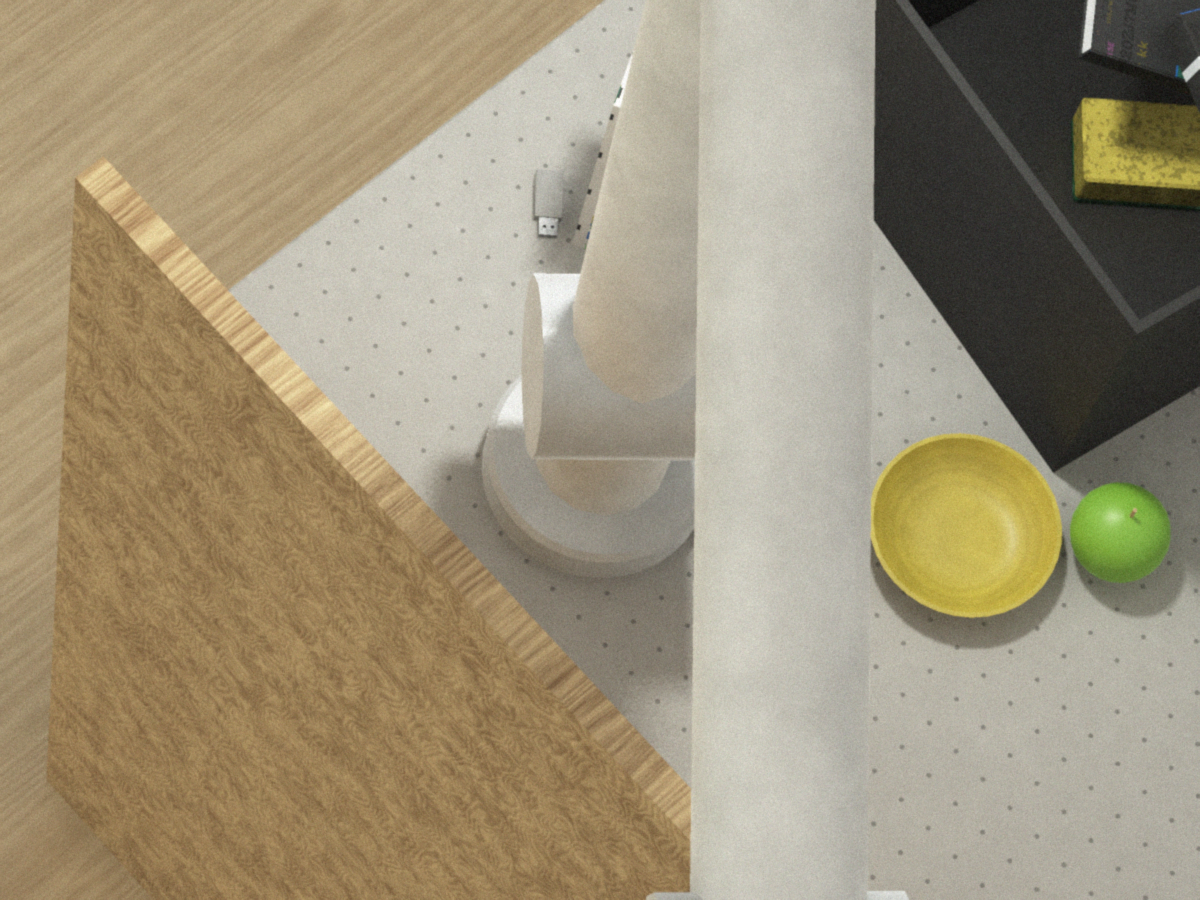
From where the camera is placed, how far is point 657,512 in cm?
271.5

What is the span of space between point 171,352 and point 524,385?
231 mm

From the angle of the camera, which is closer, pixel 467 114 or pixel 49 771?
pixel 467 114

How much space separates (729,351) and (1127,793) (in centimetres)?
77.2

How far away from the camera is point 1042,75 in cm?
289.8

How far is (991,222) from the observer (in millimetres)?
2693

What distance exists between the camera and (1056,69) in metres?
2.901

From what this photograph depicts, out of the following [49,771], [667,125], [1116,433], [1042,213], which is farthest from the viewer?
[49,771]

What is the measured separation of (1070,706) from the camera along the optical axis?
8.993 feet

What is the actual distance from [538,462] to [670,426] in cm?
16.6

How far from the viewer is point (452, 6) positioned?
373.9 cm

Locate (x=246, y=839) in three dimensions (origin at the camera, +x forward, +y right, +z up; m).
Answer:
(3.080, -0.243, -0.268)

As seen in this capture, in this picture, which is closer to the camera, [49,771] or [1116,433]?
[1116,433]

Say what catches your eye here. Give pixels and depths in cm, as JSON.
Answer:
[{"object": "bowl", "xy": [965, 525], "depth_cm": 277.2}]

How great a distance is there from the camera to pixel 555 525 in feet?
8.871

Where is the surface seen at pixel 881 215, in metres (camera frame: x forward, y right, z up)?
(2.832, 0.178, 0.148)

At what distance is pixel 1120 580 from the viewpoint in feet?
9.014

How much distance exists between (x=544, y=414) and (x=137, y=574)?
0.420 meters
